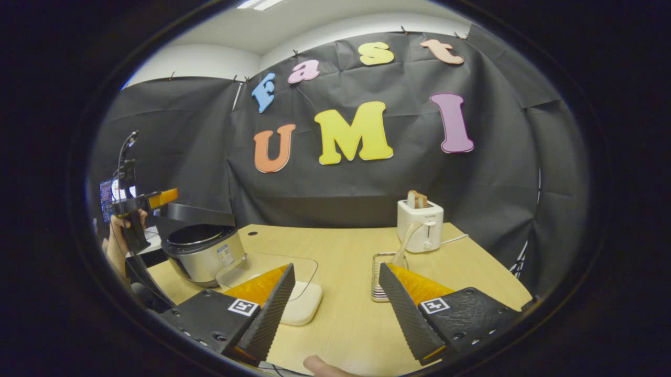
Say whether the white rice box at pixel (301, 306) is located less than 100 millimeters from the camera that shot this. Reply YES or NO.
NO
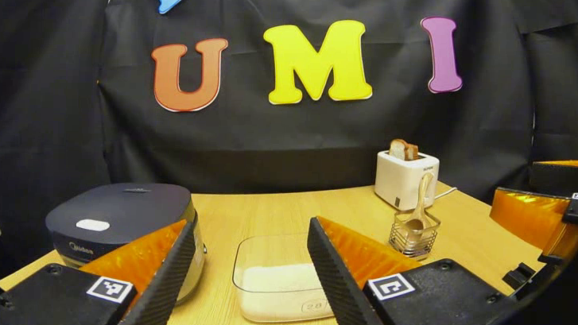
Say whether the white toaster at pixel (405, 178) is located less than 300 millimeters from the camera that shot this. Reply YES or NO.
NO
